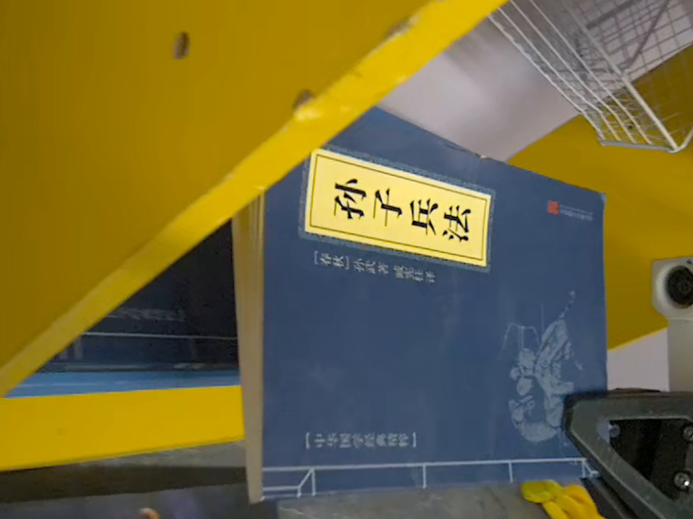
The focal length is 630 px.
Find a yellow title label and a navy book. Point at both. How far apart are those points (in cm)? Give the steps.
Yellow title label: pixel (373, 205), depth: about 24.2 cm
Navy book: pixel (417, 259), depth: about 25.1 cm
Gap across the image: about 2.6 cm
Depth gap = 25.1 - 24.2 = 0.9 cm
Straight-line distance = sqrt(gap across the image^2 + depth gap^2) = sqrt(2.6^2 + 0.9^2) = 2.8 cm
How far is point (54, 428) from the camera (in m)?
0.347
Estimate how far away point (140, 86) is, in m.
0.156
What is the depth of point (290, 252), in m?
0.221
